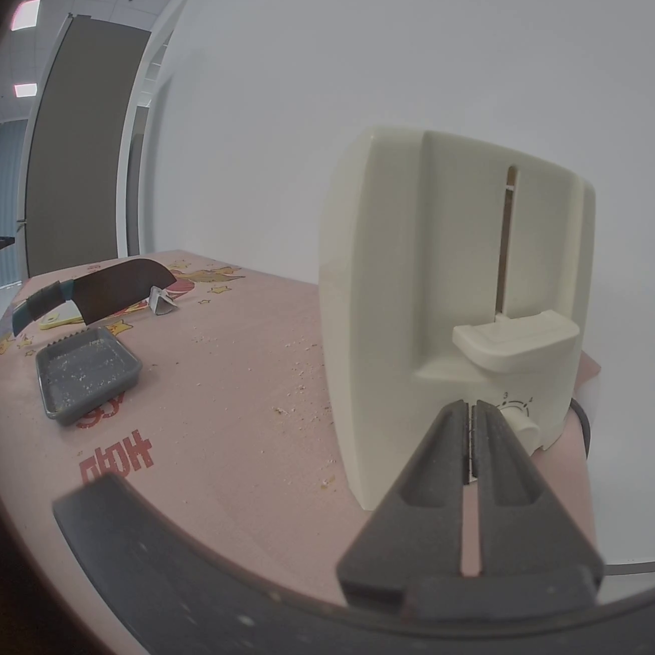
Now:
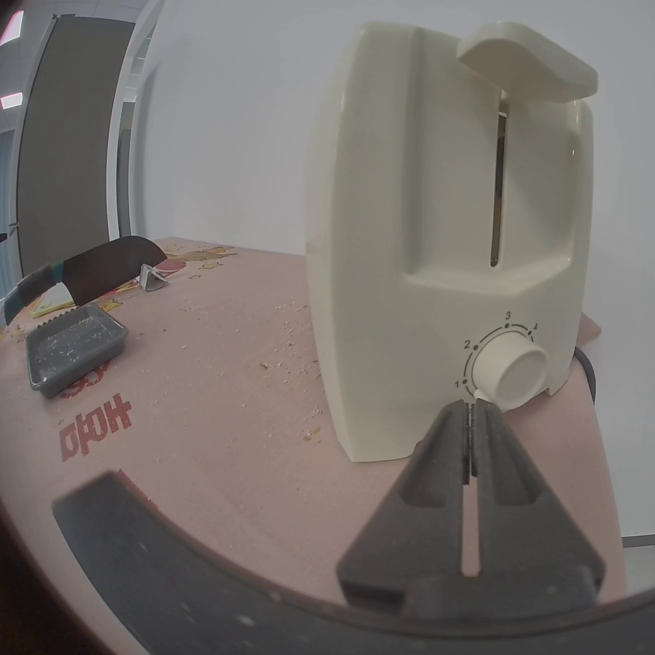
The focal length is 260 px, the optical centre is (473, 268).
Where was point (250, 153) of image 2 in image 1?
[262, 177]
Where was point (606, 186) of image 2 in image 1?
[610, 232]
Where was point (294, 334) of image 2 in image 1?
[305, 376]
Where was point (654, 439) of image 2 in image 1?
[651, 474]
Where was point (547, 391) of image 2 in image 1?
[541, 447]
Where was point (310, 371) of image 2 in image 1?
[323, 419]
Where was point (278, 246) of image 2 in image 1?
[287, 272]
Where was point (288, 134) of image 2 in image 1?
[300, 163]
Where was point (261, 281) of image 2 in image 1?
[271, 312]
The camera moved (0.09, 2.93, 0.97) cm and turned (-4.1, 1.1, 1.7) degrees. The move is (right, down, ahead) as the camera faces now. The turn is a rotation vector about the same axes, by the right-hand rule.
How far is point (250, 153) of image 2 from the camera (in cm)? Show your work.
Same point in image 1: (262, 177)
Lens distortion: too large to triangulate
Depth ≈ 40.9 cm
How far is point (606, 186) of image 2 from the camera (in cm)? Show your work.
Same point in image 1: (610, 232)
Lens distortion: too large to triangulate
Depth ≈ 29.1 cm
